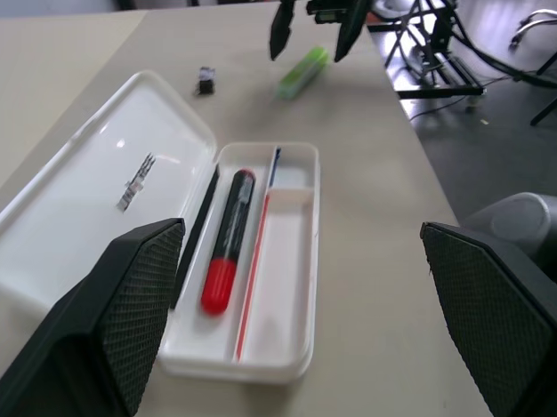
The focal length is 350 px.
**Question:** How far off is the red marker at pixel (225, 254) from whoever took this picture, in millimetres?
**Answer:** ~232 mm

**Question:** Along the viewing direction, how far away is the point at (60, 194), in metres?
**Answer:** ~0.183 m

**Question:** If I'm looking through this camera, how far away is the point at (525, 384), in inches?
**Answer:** ~2.4 in

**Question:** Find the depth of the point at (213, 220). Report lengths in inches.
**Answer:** ~10.5 in

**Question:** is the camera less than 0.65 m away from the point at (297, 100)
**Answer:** yes

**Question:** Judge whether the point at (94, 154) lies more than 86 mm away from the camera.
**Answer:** yes

